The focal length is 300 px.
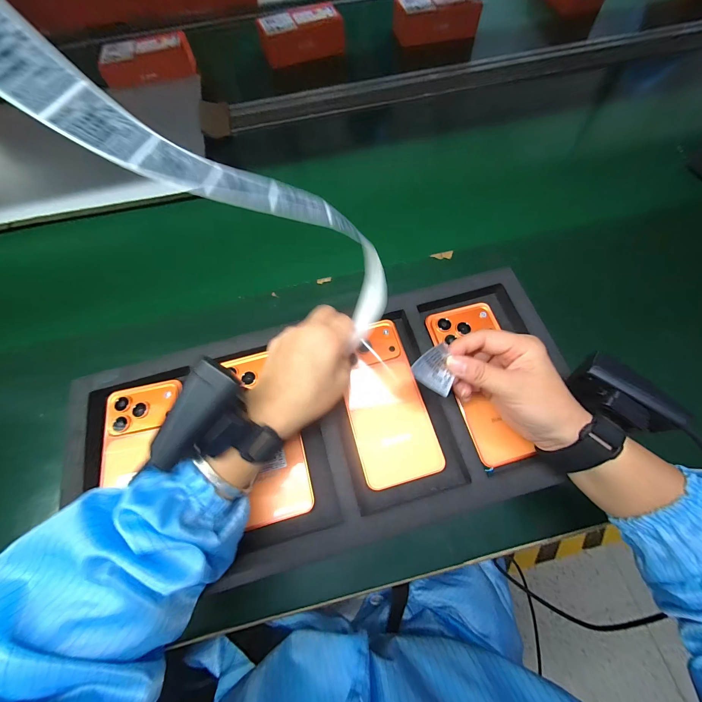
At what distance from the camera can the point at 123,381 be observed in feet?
1.00

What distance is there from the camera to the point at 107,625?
17.1 cm

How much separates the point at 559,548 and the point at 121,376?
1219 mm

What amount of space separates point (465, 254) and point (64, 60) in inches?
17.79

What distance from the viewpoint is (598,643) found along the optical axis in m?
0.83

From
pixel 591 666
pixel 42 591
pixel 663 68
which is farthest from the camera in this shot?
pixel 663 68

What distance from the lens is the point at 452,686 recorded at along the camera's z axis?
214 millimetres

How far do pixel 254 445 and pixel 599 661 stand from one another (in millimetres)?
1235

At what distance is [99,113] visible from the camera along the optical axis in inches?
6.53

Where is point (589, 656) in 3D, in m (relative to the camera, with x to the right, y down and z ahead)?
(0.658, 0.843, 0.829)

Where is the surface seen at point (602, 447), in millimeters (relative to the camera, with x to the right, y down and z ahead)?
(186, 71, 222)

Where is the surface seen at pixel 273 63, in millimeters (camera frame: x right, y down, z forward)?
(-185, -687, 718)

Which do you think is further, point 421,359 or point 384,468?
point 384,468

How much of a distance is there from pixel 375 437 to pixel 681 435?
0.786 ft

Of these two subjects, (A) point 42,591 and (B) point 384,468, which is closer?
(A) point 42,591

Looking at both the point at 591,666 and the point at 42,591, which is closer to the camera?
the point at 42,591

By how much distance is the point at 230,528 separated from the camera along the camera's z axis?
0.692 feet

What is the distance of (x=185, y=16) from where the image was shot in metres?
0.86

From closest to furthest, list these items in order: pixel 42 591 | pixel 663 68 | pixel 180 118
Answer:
1. pixel 42 591
2. pixel 180 118
3. pixel 663 68

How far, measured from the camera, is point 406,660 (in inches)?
9.01

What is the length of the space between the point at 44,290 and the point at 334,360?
1.43 m

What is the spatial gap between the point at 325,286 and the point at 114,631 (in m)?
0.40

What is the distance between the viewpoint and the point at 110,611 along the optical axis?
6.74 inches
